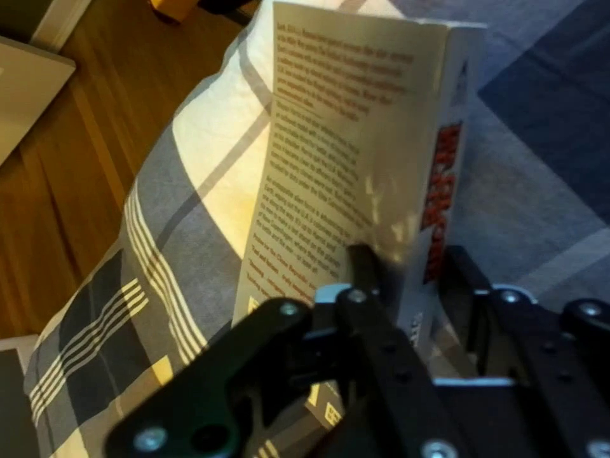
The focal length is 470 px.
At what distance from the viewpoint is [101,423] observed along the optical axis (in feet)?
1.814

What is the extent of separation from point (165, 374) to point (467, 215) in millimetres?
410

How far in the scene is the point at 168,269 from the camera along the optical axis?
0.321 m

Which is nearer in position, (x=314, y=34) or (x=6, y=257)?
(x=314, y=34)

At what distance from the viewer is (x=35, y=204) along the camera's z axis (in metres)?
1.976

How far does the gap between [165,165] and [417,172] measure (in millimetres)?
217

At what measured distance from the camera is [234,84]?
0.280m

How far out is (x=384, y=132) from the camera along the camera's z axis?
0.521ft

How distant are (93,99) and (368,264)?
6.102 ft

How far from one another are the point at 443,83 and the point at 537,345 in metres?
0.079

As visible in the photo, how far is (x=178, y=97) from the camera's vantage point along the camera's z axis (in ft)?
4.902

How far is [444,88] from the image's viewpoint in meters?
0.138

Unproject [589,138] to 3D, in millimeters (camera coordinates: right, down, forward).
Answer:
(105, -33, 169)

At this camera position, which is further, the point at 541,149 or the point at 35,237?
the point at 35,237

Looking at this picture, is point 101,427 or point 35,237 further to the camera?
point 35,237

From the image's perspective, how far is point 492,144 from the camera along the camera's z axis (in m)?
0.186

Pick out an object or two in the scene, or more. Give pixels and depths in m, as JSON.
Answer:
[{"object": "thick paperback book", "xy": [328, 153], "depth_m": 0.185}]

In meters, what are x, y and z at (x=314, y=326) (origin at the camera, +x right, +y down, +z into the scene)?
(0.002, 0.025, 0.122)
